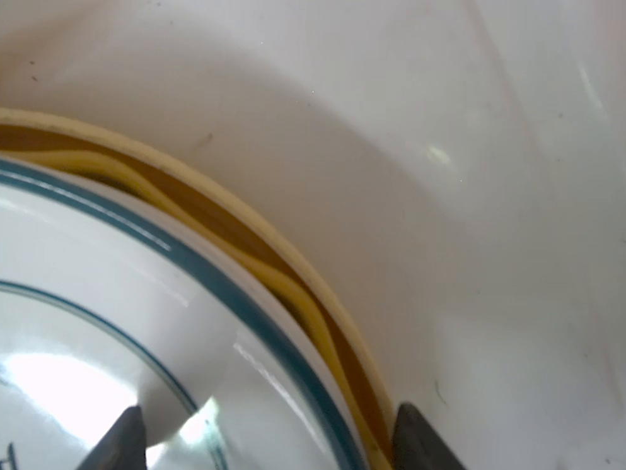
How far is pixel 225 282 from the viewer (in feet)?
0.267

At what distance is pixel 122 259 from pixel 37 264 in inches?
0.72

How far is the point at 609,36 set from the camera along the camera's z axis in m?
0.103

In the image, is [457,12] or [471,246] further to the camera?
[471,246]

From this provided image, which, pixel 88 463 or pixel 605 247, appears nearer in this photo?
pixel 88 463

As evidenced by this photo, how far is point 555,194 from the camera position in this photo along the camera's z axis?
11.6 centimetres

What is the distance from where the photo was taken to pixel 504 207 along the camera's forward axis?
0.118 m

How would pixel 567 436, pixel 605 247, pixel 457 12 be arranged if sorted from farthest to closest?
pixel 567 436 > pixel 605 247 > pixel 457 12

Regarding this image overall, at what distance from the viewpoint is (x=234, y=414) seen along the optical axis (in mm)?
92

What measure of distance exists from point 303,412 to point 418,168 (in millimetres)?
63

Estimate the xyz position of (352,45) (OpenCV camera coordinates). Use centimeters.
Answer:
(0.9, -4.4, 10.2)

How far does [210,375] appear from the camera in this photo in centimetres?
8.9

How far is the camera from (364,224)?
120mm

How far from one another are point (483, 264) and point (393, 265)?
2.4 centimetres

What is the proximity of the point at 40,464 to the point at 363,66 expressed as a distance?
0.117 meters

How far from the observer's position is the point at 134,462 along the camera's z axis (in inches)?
3.41

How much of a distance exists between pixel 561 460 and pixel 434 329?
0.059 m

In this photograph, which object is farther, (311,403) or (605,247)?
(605,247)

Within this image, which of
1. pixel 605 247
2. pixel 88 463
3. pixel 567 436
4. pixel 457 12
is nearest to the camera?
pixel 88 463

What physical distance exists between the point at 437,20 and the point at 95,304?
0.097 metres

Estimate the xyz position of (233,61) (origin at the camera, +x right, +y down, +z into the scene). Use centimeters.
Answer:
(-2.0, -4.1, 10.2)

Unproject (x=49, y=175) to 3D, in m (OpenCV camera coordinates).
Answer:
(-0.051, -0.011, 0.076)

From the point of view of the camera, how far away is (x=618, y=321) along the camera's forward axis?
5.12 inches
